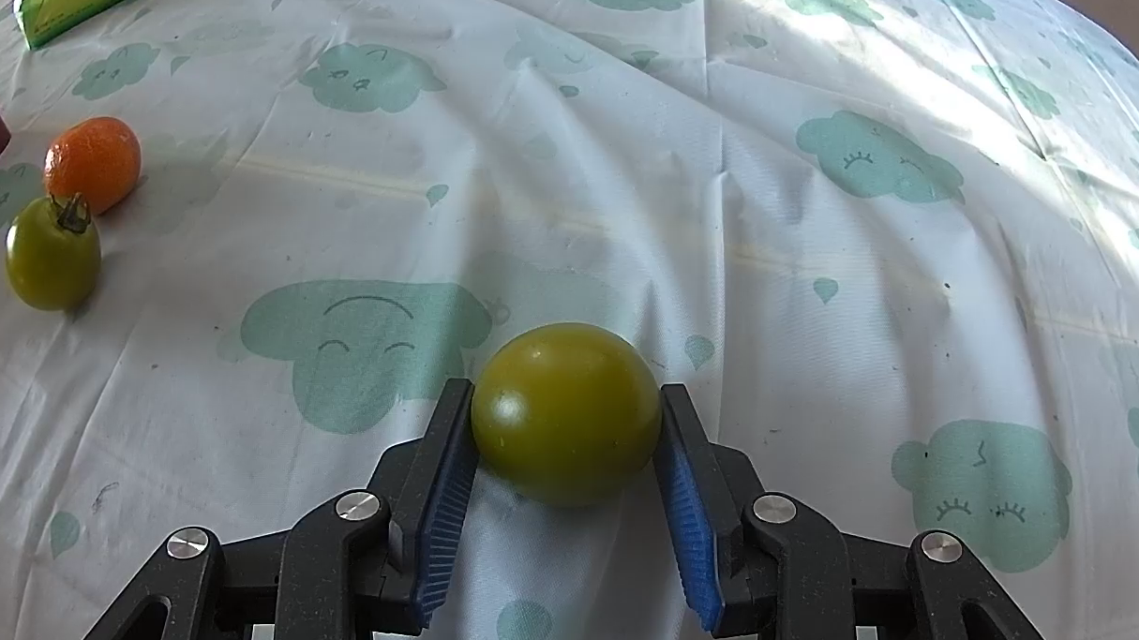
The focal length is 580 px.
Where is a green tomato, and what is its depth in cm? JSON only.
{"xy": [567, 398], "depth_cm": 9.6}
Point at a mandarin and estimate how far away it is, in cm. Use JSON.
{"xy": [93, 161], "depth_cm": 14.6}
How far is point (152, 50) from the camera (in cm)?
23.9
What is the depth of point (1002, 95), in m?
0.235
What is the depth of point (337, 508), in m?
0.074
